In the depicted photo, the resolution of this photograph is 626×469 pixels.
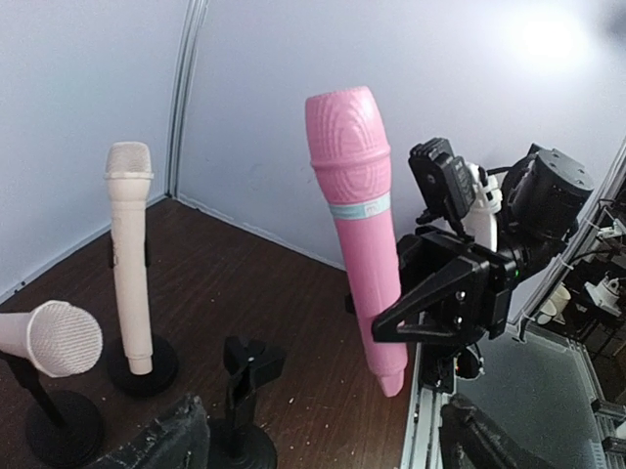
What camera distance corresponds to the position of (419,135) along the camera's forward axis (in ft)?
2.076

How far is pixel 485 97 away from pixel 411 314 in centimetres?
55.4

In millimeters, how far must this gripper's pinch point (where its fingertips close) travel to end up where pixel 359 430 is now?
408

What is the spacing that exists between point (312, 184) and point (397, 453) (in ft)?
1.914

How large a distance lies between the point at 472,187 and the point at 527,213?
0.072m

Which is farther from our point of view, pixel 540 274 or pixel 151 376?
pixel 540 274

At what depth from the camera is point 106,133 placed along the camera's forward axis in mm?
562

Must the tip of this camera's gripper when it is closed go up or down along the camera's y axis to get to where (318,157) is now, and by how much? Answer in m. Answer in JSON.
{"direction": "up", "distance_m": 0.098}

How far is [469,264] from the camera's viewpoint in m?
0.204

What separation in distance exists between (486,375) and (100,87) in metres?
0.963

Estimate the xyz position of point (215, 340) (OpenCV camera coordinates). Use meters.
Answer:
(-0.172, 0.156, 0.502)

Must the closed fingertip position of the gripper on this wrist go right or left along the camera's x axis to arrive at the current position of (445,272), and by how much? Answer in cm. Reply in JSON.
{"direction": "right", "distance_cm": 8.2}

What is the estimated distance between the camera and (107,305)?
481 mm

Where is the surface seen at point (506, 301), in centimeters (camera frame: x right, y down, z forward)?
(13.1, 4.0, 20.6)

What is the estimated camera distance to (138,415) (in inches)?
13.88

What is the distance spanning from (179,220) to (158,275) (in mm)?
206

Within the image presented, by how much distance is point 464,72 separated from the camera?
54.6cm

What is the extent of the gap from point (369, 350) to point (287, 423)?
272 mm

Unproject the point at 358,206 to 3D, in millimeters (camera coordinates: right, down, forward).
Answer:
(20, -20, 173)

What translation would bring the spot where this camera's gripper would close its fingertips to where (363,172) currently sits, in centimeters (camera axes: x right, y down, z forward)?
(2.0, -8.9, 7.0)

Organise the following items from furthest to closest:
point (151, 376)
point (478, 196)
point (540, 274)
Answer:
1. point (540, 274)
2. point (151, 376)
3. point (478, 196)

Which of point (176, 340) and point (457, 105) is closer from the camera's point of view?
point (176, 340)

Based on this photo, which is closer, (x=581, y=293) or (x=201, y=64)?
(x=201, y=64)

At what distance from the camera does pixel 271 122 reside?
71.7 cm

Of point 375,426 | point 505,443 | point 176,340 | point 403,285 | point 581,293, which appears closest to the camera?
point 505,443

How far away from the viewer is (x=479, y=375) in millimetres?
574

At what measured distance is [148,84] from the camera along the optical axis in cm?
61.7
